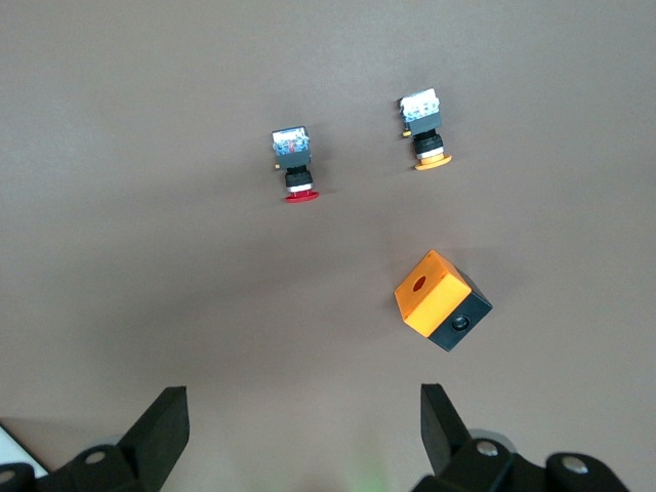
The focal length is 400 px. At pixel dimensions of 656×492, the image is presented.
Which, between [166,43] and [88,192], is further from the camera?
[88,192]

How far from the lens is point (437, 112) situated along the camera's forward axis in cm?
39.3

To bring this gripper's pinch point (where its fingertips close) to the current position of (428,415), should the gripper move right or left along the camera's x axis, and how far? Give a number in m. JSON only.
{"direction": "right", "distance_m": 0.045}

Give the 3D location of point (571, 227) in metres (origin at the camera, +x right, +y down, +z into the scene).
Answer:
(0.281, -0.024, 0.459)

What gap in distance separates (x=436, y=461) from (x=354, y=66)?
37.7 centimetres

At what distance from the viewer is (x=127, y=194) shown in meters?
0.45

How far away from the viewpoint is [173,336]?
0.51 meters

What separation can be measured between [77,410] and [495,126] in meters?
0.66

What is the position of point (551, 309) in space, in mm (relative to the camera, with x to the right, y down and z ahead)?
(279, 77, 496)

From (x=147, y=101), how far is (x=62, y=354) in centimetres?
35.5

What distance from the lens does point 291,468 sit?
59.1 cm

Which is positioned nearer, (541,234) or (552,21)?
(552,21)

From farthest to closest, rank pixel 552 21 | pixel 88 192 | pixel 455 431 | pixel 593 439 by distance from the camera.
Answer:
pixel 593 439 > pixel 88 192 > pixel 552 21 > pixel 455 431

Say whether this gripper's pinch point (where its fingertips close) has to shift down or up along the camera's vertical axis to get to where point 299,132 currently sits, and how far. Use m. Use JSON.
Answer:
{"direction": "up", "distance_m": 0.177}

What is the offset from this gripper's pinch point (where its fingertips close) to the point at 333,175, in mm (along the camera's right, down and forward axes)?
(14, -140, 278)

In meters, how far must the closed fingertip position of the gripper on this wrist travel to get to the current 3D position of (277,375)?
0.39

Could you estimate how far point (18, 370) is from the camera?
0.53 m

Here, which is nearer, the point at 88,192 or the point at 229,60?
the point at 229,60

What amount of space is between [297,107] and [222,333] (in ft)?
0.97

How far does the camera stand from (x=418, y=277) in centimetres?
45.6

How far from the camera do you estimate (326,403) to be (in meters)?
0.55

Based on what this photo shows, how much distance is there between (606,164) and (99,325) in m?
0.64

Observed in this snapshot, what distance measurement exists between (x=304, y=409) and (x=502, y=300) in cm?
30.3

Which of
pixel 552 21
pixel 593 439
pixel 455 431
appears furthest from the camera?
pixel 593 439

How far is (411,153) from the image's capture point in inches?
17.07

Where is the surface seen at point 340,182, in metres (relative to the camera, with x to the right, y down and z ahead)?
(0.012, -0.072, 0.445)

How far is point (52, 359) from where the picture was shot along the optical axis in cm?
52.6
